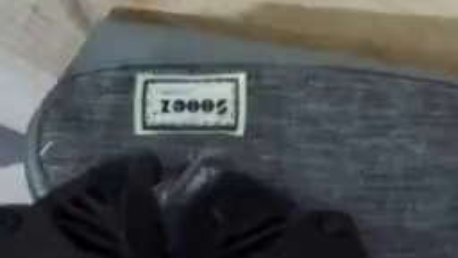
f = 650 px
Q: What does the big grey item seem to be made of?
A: Woven fabric
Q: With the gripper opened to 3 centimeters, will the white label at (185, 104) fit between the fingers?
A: Yep
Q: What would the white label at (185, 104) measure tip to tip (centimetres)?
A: About 3.8 centimeters
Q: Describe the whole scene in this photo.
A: A grey item with rounded corners fills much of the view, with a small white, black-bordered label on it. Black gripper fingers reach in from the bottom edge, and pale and tan surfaces show around the top and left.
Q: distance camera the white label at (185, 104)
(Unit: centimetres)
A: About 21.9 centimeters
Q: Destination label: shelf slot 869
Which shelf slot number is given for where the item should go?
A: Slot 869
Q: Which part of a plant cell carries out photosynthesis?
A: The chloroplast
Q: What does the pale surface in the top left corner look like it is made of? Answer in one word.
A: Wood
